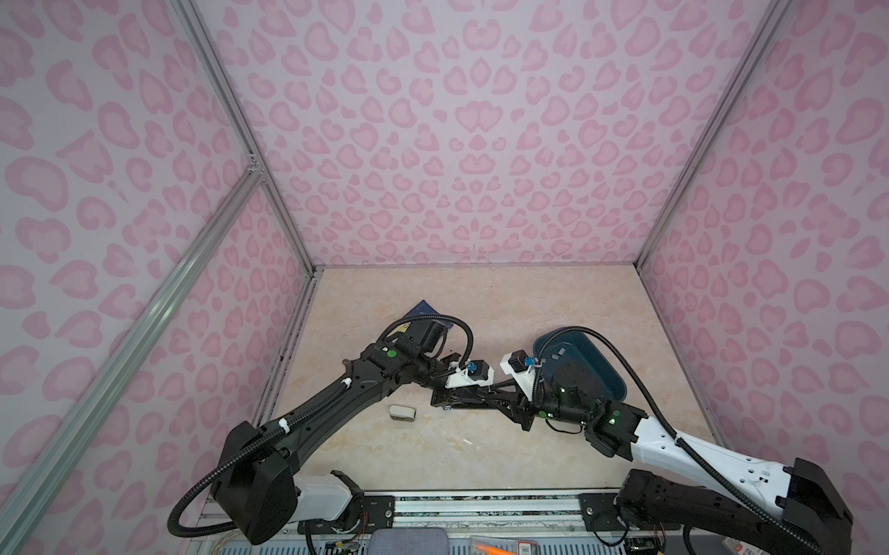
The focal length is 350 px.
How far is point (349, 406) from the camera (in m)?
0.501
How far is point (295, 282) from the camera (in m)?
1.199
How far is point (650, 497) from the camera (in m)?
0.623
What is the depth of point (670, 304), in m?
1.118
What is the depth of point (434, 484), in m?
0.799
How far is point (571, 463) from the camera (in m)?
0.817
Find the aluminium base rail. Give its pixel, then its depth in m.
(553, 519), 0.747 m
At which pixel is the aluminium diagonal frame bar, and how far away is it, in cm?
(242, 188), 86.8 cm
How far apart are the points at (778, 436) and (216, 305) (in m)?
1.303
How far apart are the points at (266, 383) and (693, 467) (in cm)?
102.8
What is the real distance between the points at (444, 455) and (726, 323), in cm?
79.3
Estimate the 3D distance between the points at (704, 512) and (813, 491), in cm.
16.0
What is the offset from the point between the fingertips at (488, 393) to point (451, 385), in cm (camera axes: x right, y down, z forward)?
-7.6, -3.5, -6.9
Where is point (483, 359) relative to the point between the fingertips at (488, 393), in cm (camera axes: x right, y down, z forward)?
-1.8, -9.2, -10.5
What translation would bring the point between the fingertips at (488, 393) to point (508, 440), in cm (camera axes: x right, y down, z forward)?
5.9, 14.9, 11.8
